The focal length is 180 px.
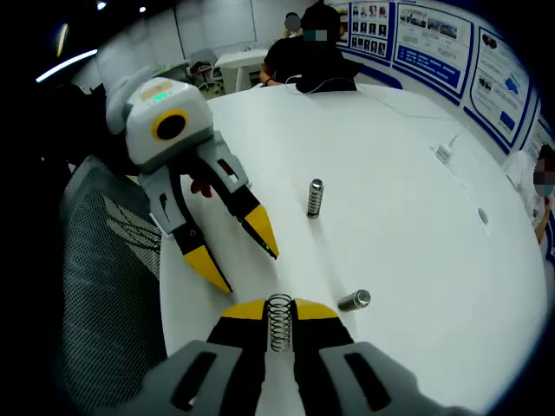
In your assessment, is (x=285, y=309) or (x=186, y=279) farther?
(x=186, y=279)

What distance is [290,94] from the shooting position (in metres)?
0.484

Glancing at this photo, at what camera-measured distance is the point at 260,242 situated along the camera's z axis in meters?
0.165

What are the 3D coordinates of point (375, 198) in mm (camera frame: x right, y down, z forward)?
(138, -22, 242)

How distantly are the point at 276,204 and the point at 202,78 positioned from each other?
4.040 metres

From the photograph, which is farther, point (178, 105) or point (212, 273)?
point (212, 273)

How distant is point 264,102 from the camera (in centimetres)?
45.6

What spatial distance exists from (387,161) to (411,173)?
53mm

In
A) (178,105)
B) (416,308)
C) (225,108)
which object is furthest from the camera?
(225,108)

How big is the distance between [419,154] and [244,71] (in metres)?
1.958

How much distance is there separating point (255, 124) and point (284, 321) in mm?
391

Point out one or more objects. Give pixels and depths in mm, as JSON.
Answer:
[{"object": "spring", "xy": [278, 321], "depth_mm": 108}]

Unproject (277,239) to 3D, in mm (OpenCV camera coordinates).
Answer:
(-3, 31, 217)

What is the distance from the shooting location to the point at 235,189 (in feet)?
0.504

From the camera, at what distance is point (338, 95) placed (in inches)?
18.92

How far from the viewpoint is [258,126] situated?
37.2 centimetres

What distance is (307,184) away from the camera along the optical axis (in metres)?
0.264

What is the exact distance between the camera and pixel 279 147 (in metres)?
0.319
